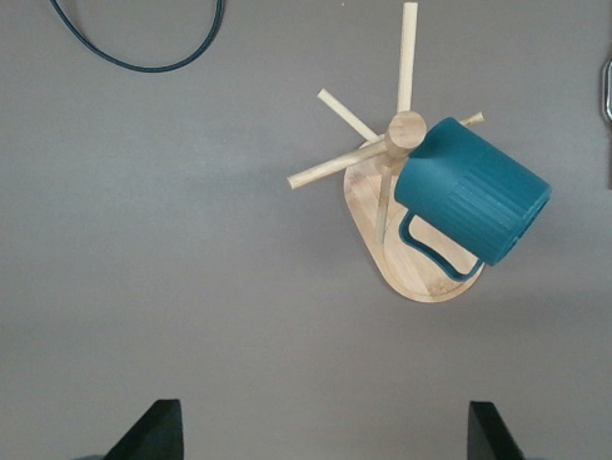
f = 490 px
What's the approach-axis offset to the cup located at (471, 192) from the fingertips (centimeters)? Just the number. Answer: 18.4
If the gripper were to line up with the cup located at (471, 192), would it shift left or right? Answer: right
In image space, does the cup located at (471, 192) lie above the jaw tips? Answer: yes
